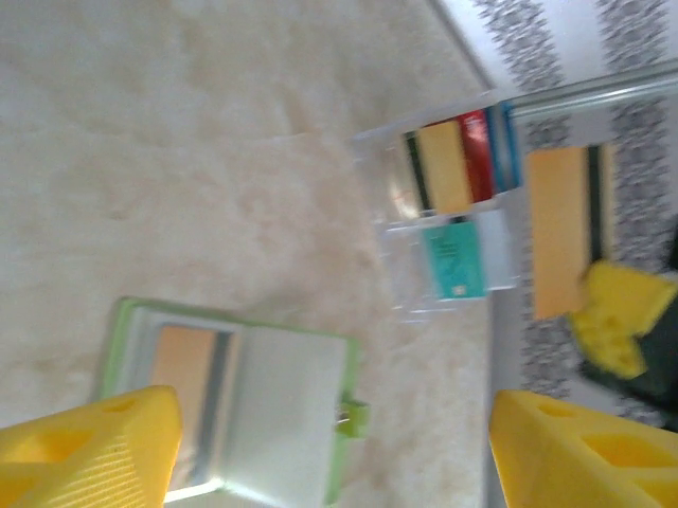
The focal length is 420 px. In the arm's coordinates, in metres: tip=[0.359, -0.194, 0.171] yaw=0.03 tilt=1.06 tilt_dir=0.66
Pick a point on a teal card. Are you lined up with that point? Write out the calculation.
Teal card: at (452, 248)
Spot straight below the gripper: (48, 351)
Gap right in the picture ≈ 0.333 m
Gap up in the picture ≈ 0.072 m
Picture right, in the arm's axes = (cos(yaw), sin(yaw)) = (cos(0.03), sin(0.03)) = (1.000, 0.030)
Picture up, in the arm's axes = (-sin(yaw), cos(yaw)) = (-0.030, 1.000)
Move = gap right × picture right + gap up × picture up = 0.333 × (1.000, 0.030) + 0.072 × (-0.030, 1.000) = (0.331, 0.082) m
Target = tip + move = (0.359, -0.194) + (0.331, 0.082) = (0.690, -0.112) m
Length of the move = √(0.331² + 0.082²) = 0.341 m
Lined up (within 0.02 m)? 0.341 ≥ 0.02, so no
